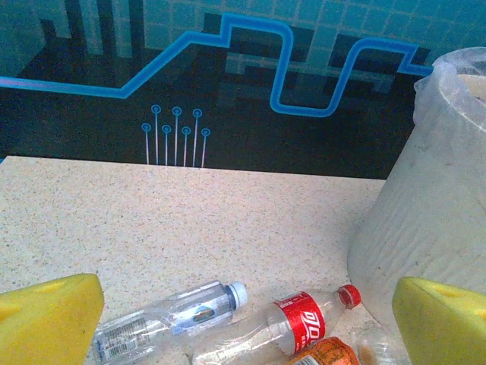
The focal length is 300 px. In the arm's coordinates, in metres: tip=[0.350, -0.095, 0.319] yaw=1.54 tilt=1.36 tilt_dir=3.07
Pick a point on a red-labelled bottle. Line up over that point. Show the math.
Red-labelled bottle: at (300, 323)
Going straight down, the gripper lands: below the picture
Offset right in the picture ≈ 0.110 m
Offset up in the picture ≈ 0.112 m
Picture right, in the arm's axes = (cos(yaw), sin(yaw)) = (cos(1.54), sin(1.54)) = (0.031, 1.000)
Picture up, in the arm's axes = (-sin(yaw), cos(yaw)) = (-1.000, 0.031)
Move = offset right × picture right + offset up × picture up = 0.110 × (0.031, 1.000) + 0.112 × (-1.000, 0.031) = (-0.109, 0.113) m
Goal = tip + move = (0.350, -0.095) + (-0.109, 0.113) = (0.241, 0.018) m
Length of the move = √((-0.109)² + 0.113²) = 0.157 m
Lined up before moving (within 0.02 m)? 0.157 ≥ 0.02, so no
